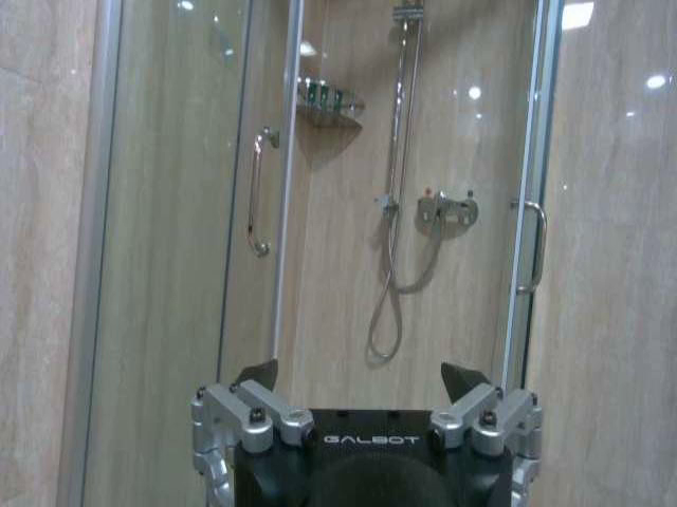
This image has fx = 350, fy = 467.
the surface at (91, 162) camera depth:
0.731 meters
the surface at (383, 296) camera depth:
1.258 meters
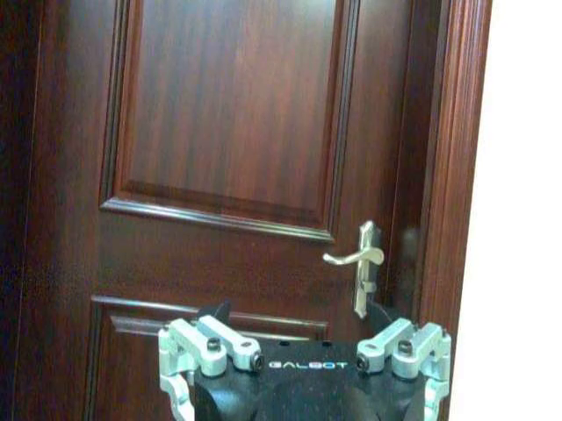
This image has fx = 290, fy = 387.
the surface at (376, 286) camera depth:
0.577 meters
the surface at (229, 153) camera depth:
0.551 meters
